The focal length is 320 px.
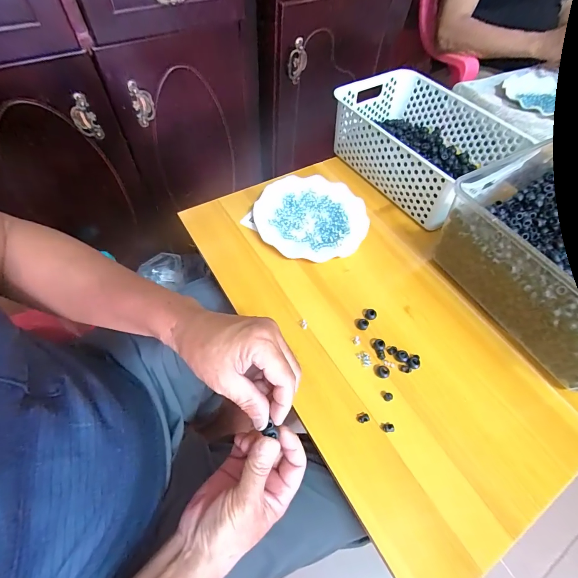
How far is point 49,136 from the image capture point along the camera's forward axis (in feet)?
1.98

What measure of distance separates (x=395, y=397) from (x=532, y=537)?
709 mm

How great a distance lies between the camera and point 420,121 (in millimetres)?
656

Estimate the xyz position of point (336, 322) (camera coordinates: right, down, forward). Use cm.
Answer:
(6.6, 4.7, 44.9)

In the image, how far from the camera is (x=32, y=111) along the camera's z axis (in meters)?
0.57

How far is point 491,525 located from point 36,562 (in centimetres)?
38.8

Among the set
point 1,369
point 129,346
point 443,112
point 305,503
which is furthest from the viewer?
point 443,112

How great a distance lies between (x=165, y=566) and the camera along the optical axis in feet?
0.88

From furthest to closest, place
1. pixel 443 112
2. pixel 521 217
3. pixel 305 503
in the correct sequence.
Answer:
pixel 443 112 → pixel 521 217 → pixel 305 503

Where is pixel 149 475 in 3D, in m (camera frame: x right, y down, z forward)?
(-0.144, 0.192, 0.329)

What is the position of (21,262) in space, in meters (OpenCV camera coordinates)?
(-0.250, -0.024, 0.300)

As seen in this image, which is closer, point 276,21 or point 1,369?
point 1,369

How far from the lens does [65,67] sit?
551 millimetres

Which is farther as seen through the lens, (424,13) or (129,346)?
(424,13)

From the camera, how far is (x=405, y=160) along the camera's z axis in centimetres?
50.3

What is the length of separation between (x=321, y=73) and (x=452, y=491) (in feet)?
2.80

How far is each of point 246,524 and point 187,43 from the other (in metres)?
0.78

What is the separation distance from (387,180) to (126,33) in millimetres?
524

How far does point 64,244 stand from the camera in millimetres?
328

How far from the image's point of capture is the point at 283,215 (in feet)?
1.77

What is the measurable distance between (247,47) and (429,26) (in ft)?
2.12

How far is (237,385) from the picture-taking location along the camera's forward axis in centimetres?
28.0

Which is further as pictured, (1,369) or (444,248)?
(444,248)
